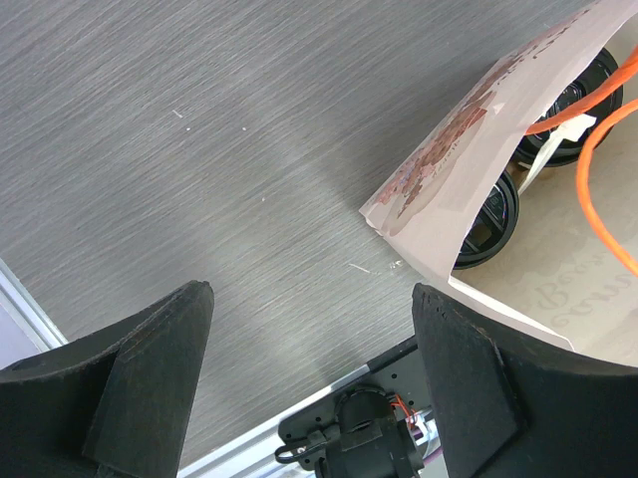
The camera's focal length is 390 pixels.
### Let me know whether pixel column 597, row 174 is farther from the camera than 600 millimetres. Format: JSON
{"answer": false}

### Please identify which of pixel column 502, row 370 and pixel column 104, row 301 is nearest the camera. Format: JSON
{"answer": "pixel column 502, row 370"}

### How much more depth does pixel column 373, row 80 have than pixel column 597, row 189? (Unit: mm) Format: JSON
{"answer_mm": 87}

### What distance is there between pixel column 373, row 80 and pixel column 43, row 263? (Unit: mm) Format: JSON
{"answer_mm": 392}

### How far does the camera sit from pixel column 43, row 263? (Unit: mm) Format: JSON
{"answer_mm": 409}

### What is the depth value of pixel column 313, row 200? (Unit: mm) Format: JSON
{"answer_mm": 408}

